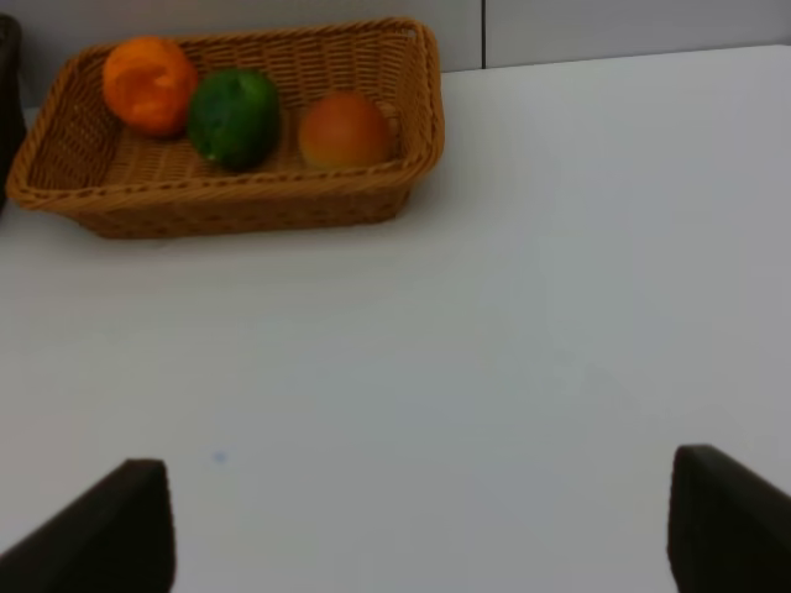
To center on the tan basket at 247,204, the arm must translate left.
Relative to the camera, the tan basket at 247,204 sits at a depth of 49.6 cm.
